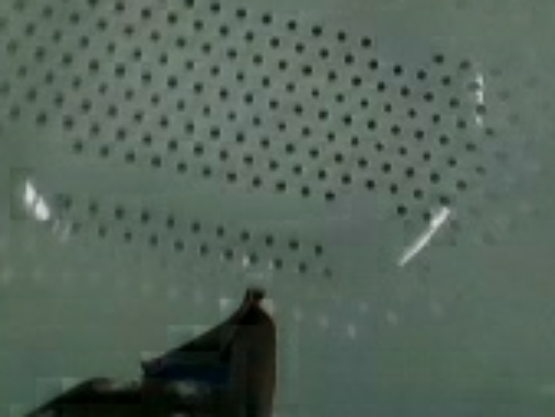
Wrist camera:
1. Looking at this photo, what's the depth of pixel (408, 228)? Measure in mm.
Roughly 291 millimetres.
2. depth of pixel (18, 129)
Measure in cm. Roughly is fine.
Roughly 28 centimetres.
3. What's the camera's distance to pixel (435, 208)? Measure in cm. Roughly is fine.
Roughly 29 centimetres.
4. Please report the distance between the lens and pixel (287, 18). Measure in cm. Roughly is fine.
Roughly 28 centimetres.
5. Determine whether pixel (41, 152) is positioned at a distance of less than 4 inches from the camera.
No.
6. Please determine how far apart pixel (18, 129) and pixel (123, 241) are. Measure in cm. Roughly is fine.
Roughly 4 centimetres.
